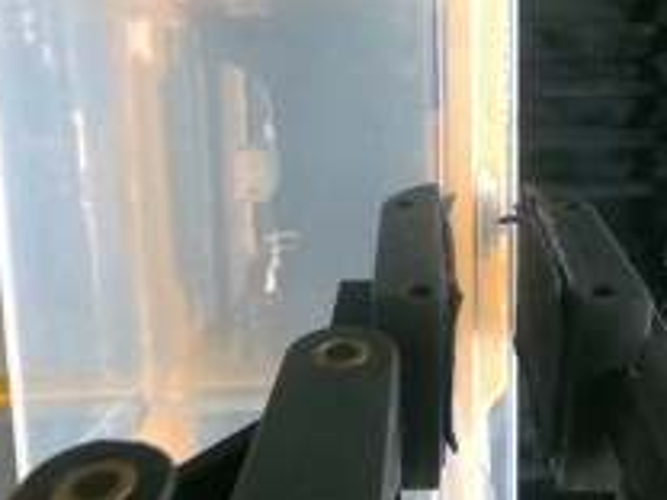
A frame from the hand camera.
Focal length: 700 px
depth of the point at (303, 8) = 8.2 in
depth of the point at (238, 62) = 8.2 in
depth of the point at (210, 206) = 8.4 in
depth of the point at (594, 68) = 76.3 in
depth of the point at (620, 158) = 77.5 in
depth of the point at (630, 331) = 3.0 in
